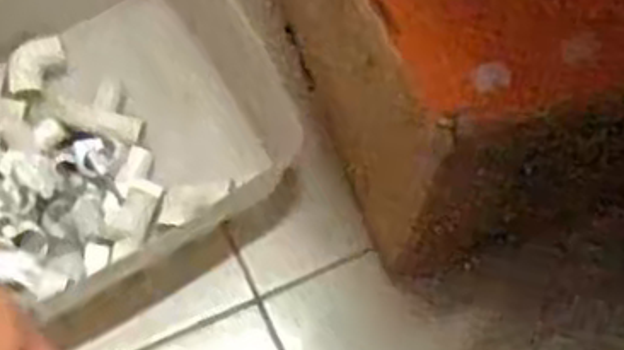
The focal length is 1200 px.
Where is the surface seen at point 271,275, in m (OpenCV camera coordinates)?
(-0.026, 0.065, 0.776)

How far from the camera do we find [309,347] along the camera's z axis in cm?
75.9

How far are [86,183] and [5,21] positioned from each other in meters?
0.127

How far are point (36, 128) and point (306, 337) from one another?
222 mm

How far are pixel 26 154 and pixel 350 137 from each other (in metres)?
0.212

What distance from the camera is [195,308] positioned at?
0.766 meters

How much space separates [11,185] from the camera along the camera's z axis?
750 millimetres

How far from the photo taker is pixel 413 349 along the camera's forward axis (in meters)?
0.755

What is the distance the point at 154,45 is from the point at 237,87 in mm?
64

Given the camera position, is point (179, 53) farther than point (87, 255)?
Yes

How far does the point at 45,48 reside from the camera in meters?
0.799

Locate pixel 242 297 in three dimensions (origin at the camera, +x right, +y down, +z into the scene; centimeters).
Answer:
(-4.4, 7.9, 76.9)

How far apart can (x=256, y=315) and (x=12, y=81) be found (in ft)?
0.736

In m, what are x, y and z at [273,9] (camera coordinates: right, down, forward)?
(-0.026, -0.112, 0.817)

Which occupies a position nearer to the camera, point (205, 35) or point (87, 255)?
point (87, 255)

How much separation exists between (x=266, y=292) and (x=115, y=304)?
0.322 feet

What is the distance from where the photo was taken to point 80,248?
2.514ft

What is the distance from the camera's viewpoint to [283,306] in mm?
769

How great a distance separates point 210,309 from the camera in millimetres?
767

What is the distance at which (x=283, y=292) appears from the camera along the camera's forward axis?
77.1 cm
